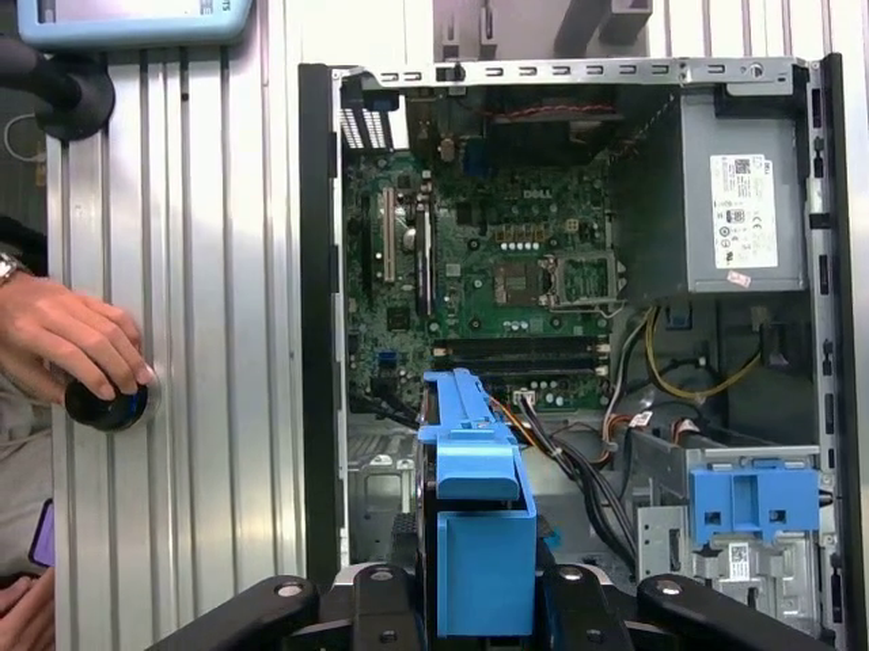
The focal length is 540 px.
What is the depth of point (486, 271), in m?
0.502
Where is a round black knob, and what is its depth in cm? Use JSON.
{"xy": [116, 414], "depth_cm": 47.4}
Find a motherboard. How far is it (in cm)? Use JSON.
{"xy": [484, 274], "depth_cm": 50.2}
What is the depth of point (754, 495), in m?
0.346
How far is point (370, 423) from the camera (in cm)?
49.9
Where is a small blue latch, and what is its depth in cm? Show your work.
Location: (767, 498)
Endpoints: (689, 504), (818, 498)
Apparent size = sqrt((818 - 689)^2 + (504 - 498)^2) = 129 px
Physical size ≈ 8.4 cm
Distance from the camera = focal length * physical size / apparent size = 540 * 8.4 / 129 = 35.2 cm
